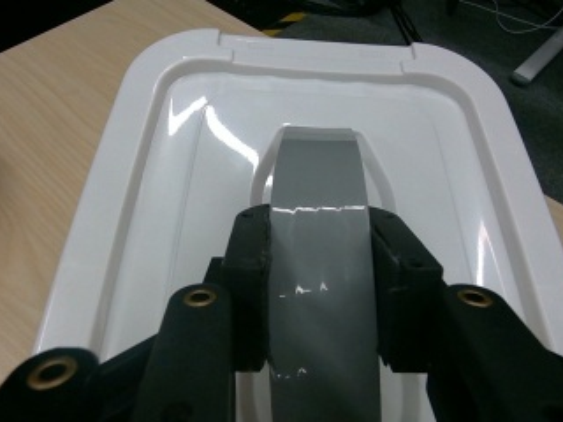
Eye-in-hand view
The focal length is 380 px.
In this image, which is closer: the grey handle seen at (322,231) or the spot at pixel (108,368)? spot at pixel (108,368)
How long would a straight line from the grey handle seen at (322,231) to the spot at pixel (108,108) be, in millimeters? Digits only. 365
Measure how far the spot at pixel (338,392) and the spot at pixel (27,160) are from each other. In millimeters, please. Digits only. 371
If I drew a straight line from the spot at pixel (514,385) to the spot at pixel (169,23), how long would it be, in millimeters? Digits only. 519
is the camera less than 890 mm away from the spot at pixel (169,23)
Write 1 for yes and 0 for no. 1
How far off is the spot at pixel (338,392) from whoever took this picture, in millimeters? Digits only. 83
